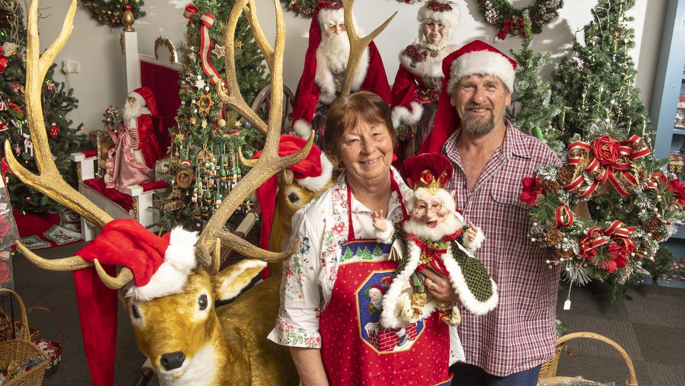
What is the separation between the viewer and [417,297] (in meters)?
1.44

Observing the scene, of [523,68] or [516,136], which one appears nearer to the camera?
[516,136]

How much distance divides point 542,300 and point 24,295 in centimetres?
377

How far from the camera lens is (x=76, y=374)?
3.01 metres

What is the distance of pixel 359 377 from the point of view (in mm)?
1431

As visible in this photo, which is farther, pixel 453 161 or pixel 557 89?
pixel 557 89

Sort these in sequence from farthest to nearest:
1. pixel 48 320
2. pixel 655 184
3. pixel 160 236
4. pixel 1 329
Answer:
pixel 48 320 > pixel 1 329 > pixel 160 236 > pixel 655 184

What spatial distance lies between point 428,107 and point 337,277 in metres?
2.45

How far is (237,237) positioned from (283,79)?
3650mm

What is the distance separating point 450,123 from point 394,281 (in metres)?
0.83

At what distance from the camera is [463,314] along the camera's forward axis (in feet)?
5.79

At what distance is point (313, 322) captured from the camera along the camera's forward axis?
149 cm

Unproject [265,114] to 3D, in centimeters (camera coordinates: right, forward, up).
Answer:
(-69, 459, 69)

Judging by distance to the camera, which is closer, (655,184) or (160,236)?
(655,184)

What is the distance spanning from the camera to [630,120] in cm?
372

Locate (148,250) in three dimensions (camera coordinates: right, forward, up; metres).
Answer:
(-0.53, 1.40, -0.16)

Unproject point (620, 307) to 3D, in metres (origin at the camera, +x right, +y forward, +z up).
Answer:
(2.15, 4.00, -0.88)

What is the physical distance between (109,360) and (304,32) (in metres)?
3.90

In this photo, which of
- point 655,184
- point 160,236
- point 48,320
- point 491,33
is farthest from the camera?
point 491,33

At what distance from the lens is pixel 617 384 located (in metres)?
3.05

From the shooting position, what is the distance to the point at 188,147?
4055 millimetres

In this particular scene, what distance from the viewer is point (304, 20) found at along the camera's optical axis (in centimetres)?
482

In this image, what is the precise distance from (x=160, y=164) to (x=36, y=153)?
3.32m
